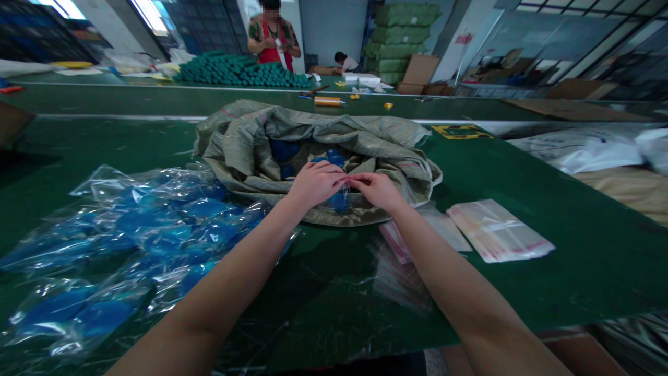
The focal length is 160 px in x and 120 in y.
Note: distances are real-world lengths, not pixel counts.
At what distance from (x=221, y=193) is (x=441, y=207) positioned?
589 millimetres

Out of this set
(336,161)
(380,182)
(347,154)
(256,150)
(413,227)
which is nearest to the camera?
(413,227)

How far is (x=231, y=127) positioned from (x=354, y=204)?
1.463 feet

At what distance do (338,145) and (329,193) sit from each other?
0.423 m

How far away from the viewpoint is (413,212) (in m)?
0.281

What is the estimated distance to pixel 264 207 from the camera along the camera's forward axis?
365mm

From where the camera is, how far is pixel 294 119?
22.79 inches

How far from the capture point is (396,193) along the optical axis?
11.99 inches

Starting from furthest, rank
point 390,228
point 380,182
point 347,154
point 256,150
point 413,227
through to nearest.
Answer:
point 347,154, point 256,150, point 390,228, point 380,182, point 413,227

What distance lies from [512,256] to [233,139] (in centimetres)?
71.0

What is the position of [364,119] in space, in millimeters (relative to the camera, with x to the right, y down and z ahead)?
(112, -415, 717)

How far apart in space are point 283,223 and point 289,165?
0.298 meters

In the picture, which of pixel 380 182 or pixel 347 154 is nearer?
pixel 380 182

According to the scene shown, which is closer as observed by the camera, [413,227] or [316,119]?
[413,227]

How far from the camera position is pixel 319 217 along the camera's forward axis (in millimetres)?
380

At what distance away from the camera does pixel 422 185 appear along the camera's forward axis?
431 millimetres

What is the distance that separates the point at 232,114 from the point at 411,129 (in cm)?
61.7

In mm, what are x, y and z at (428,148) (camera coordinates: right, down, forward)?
(385, -234, 692)

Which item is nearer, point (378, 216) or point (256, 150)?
point (378, 216)

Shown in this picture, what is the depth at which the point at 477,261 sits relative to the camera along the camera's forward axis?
1.118ft

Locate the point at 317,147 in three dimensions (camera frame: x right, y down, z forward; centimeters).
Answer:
(-8.2, -22.2, 63.4)

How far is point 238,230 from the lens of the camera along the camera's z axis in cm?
32.2

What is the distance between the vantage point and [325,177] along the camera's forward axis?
269mm
